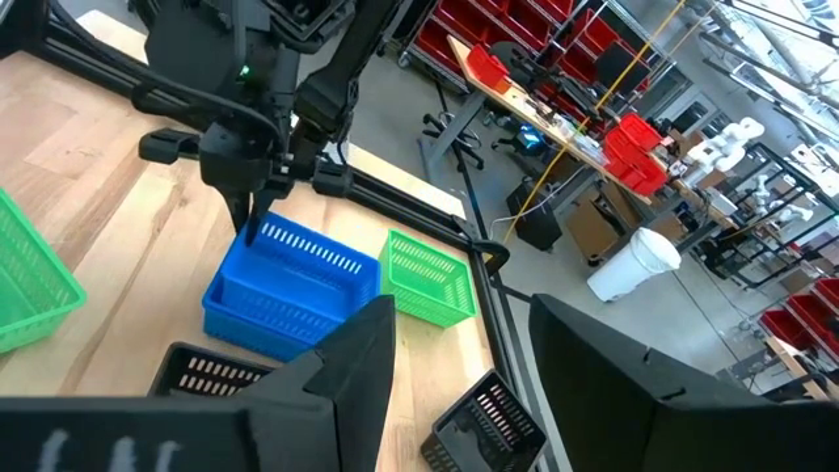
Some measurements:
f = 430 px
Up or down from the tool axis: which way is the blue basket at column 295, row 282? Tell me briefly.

Shift down.

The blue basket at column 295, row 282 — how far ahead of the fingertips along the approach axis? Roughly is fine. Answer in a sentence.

The forward distance from the fingertips along the tool axis to the blue basket at column 295, row 282 is 36 cm.

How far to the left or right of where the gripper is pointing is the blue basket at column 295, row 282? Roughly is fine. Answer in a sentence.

The lateral shift required before the jaws line up with the blue basket at column 295, row 282 is 16 cm left.

